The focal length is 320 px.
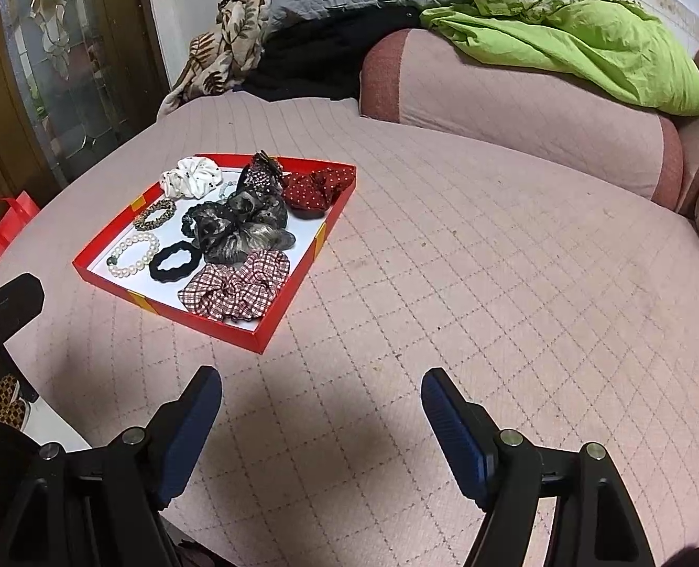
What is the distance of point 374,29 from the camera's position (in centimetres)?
56.3

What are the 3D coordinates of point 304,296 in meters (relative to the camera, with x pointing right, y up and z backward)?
(-0.039, -0.012, -0.284)

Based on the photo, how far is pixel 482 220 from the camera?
0.367 meters

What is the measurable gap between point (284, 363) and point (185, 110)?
800mm

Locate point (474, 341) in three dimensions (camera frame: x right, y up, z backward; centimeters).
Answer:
(10.5, -4.7, -25.3)

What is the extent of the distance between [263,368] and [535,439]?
0.705 feet

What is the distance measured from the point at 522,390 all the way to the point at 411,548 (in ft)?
0.471

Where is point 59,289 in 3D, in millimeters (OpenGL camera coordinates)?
(-362, -6, -286)

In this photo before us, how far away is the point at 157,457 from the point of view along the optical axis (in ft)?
0.198

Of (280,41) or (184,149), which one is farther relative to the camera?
(280,41)

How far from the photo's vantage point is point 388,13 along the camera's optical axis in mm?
559

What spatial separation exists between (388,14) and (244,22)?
14.42 inches

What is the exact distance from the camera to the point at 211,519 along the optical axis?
0.156 m

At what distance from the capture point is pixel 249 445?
0.193m

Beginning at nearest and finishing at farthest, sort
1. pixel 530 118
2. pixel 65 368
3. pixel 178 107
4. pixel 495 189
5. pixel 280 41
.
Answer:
pixel 65 368 → pixel 495 189 → pixel 530 118 → pixel 280 41 → pixel 178 107

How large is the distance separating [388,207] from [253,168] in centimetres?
16.8

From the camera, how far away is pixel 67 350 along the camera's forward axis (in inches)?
9.13

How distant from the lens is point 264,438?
19.6 cm

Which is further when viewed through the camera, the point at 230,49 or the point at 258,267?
the point at 230,49

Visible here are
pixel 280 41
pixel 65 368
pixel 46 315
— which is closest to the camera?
pixel 65 368

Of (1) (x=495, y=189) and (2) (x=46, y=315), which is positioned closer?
(2) (x=46, y=315)

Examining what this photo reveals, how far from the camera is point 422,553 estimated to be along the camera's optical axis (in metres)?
0.144

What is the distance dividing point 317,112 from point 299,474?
2.125ft
